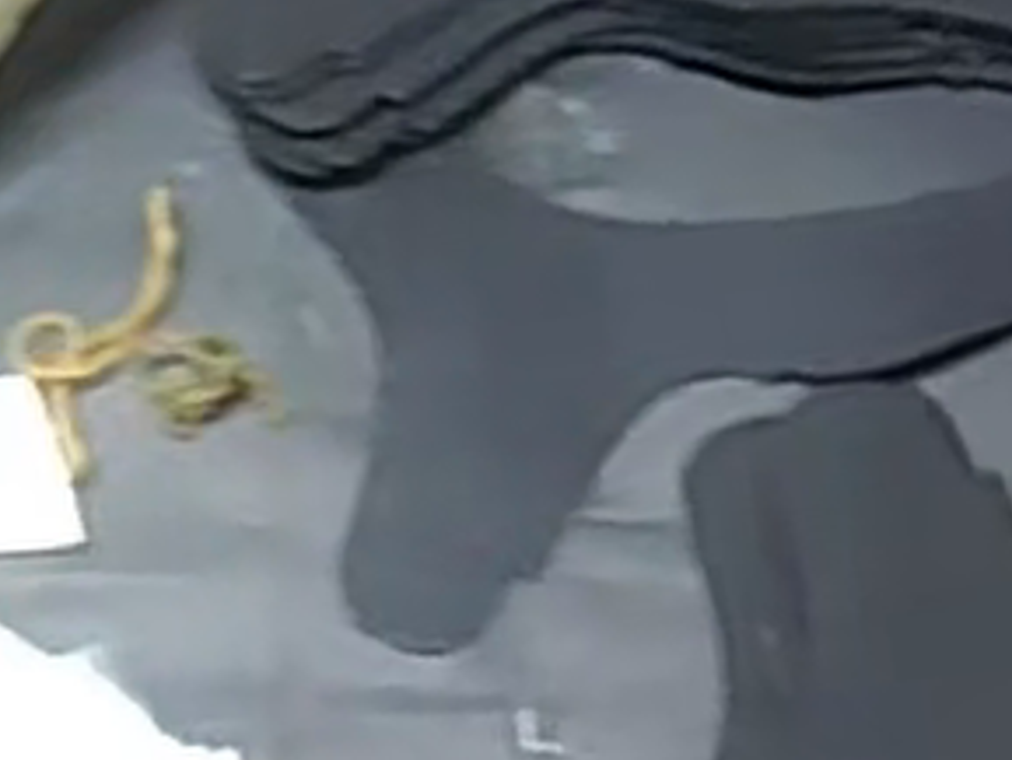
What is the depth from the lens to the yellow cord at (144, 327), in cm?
41.2
